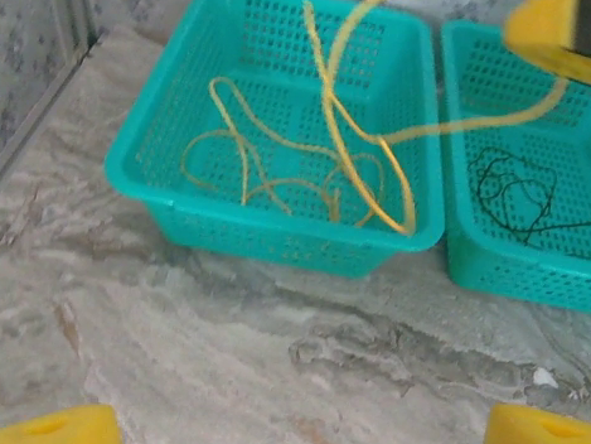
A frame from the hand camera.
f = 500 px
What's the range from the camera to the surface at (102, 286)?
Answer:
42.1 cm
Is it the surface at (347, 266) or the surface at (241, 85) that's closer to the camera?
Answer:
the surface at (347, 266)
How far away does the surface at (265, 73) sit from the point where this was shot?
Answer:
63.2 cm
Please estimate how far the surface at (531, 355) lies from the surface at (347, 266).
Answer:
18.5 cm
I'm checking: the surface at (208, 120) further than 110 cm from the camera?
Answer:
no
